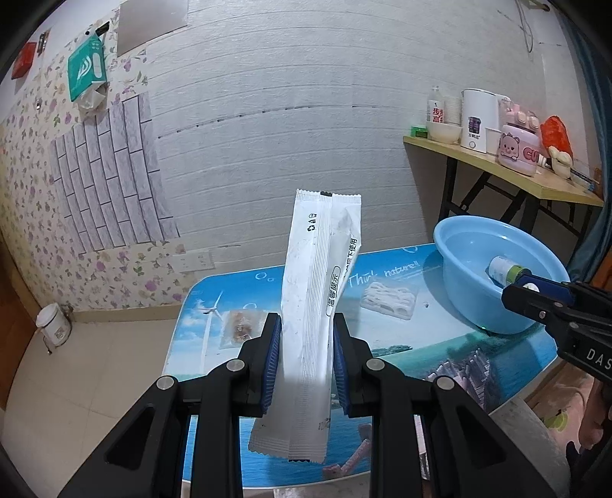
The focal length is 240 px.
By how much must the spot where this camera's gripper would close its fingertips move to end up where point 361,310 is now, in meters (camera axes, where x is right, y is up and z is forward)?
(0.082, -0.038, 0.198)

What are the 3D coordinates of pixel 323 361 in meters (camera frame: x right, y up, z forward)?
(0.009, -0.047, 0.101)

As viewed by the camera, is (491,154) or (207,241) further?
(207,241)

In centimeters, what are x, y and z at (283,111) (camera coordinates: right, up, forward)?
(-7.0, 48.2, 65.7)

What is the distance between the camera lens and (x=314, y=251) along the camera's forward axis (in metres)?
0.140

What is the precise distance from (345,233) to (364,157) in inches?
29.24

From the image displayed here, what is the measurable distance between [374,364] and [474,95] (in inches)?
32.89

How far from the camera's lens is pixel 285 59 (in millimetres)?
553

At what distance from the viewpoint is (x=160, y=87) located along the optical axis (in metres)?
0.522

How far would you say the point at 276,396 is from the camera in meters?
0.089

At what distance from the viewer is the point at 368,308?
328 millimetres

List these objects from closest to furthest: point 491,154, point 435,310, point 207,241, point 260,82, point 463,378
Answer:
point 463,378, point 435,310, point 491,154, point 260,82, point 207,241

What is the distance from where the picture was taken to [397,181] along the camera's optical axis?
0.841 meters

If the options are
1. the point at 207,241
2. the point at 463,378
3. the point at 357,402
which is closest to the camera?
the point at 357,402

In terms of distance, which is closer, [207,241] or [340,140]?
[340,140]

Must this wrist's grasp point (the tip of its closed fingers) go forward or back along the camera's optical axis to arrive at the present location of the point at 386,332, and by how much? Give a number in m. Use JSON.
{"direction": "forward", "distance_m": 0.158}

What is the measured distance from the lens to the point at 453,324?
28.0 cm

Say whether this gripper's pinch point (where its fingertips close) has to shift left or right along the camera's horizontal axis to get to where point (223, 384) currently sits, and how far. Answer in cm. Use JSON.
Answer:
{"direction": "left", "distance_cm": 2.6}

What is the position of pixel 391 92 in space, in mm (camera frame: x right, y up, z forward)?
(310, 595, 642)

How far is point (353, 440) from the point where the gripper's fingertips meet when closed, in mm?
154

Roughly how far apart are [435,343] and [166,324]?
1.208 metres

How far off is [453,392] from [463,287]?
260mm

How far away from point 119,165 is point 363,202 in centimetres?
97.3

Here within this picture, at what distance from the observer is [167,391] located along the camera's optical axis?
57mm

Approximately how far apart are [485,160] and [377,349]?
497 millimetres

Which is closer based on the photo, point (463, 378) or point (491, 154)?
point (463, 378)

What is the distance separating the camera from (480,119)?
1.573ft
